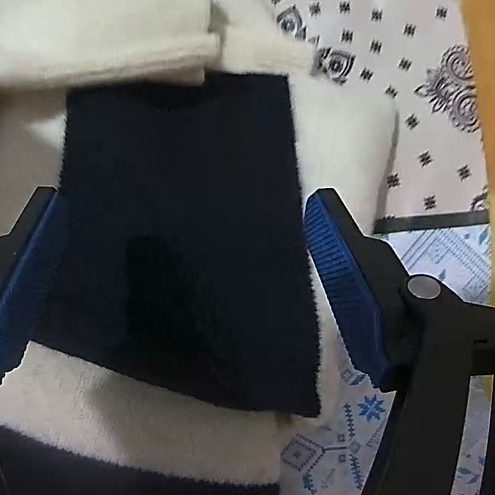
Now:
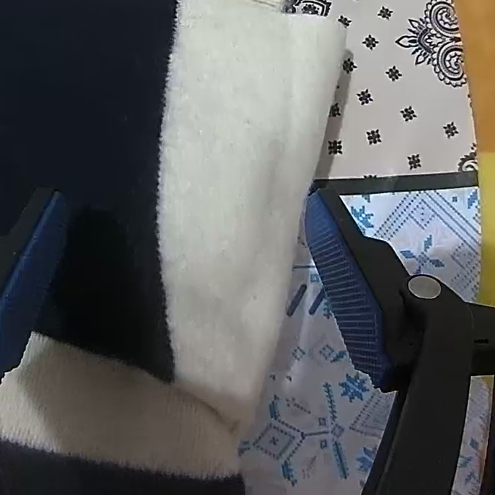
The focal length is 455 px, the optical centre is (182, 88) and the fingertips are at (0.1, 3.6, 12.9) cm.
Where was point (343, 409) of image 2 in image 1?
[361, 427]
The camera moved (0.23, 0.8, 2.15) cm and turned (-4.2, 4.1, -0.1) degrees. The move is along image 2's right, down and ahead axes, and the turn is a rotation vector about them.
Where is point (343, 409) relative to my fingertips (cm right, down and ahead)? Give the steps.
Match in image 1: (361, 427)
Lens distortion: too large to triangulate
Depth by eye ≈ 13.7 cm
Right of the camera ≈ 6.3 cm
Down from the camera ≈ 12.6 cm
From the fingertips = (right, down, depth) − fingertips = (6.3, 12.6, 13.7) − (0.1, 3.6, 12.9) = (6.2, 9.0, 0.8) cm
Between the fingers? no
